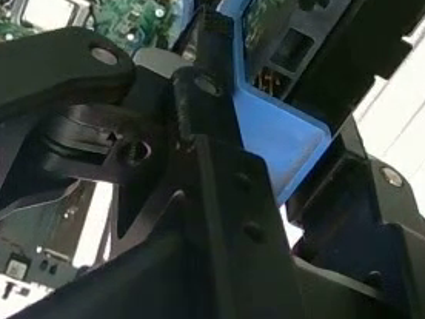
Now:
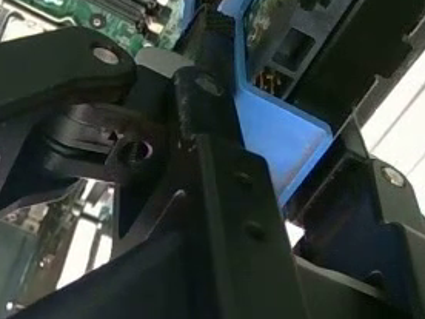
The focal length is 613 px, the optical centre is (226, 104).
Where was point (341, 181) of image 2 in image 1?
on the gripper
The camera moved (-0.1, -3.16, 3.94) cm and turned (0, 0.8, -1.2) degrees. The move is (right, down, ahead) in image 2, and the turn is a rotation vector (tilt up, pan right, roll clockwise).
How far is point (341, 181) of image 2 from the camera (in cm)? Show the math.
Match in image 1: it moves with the camera, so can't triangulate
Depth ≈ 13.1 cm
